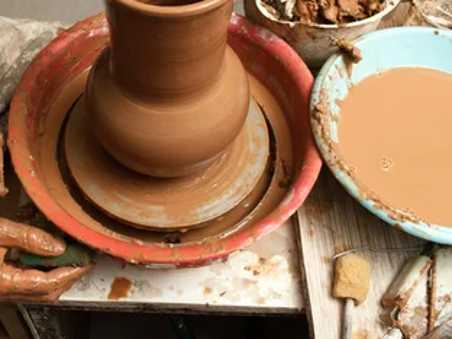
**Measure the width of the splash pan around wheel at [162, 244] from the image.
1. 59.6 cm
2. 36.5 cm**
2

